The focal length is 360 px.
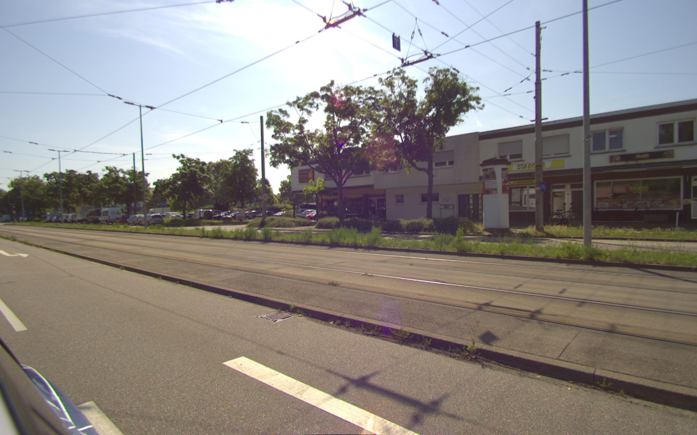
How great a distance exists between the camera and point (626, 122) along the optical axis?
22.0 meters

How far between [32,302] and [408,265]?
314 inches

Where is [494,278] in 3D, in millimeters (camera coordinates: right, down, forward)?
(3118, 1250, 7434)

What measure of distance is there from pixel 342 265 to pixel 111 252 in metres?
11.3

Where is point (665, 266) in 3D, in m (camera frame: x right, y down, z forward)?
(7.05, 1.08, 7.91)

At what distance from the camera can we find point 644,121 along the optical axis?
843 inches

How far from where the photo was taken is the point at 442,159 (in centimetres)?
2992

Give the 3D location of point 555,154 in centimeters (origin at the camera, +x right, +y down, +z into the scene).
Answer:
(1440, -408, 2460)

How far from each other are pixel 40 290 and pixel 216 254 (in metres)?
5.97

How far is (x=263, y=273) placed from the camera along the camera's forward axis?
29.2ft

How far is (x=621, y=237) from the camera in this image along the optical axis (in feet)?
54.8

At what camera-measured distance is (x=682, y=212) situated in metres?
21.9

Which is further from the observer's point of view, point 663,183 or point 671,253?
point 663,183

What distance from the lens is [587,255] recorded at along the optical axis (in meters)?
9.03

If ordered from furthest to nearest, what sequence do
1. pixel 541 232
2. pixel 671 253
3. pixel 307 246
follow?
pixel 541 232
pixel 307 246
pixel 671 253

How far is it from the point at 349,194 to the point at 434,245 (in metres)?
27.2

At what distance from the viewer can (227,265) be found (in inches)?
412

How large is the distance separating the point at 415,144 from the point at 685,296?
1803 cm

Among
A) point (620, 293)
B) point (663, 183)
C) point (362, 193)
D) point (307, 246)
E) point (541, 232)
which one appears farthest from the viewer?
point (362, 193)

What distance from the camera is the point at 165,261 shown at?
11.9 metres

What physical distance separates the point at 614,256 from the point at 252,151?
45.2 m

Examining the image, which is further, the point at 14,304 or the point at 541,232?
the point at 541,232

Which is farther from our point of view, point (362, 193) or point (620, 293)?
point (362, 193)
